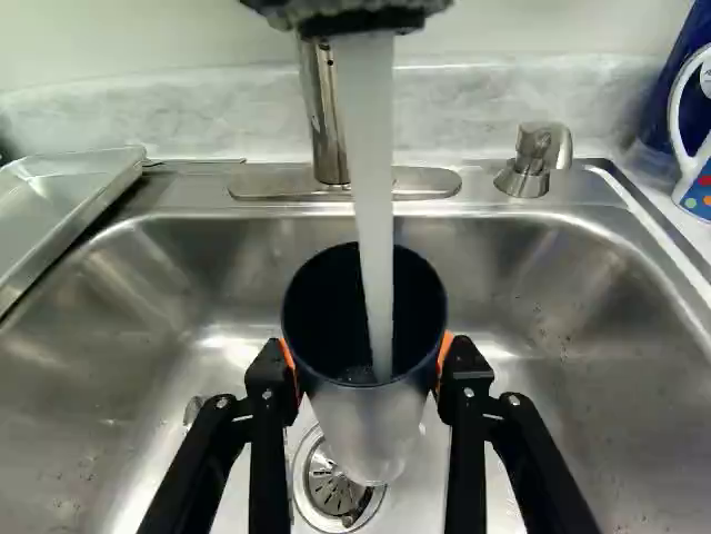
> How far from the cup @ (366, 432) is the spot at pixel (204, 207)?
28.8 centimeters
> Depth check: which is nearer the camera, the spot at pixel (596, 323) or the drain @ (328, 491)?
The spot at pixel (596, 323)
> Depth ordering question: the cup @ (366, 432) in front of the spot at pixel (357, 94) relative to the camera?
No
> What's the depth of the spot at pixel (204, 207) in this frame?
29.1 centimeters
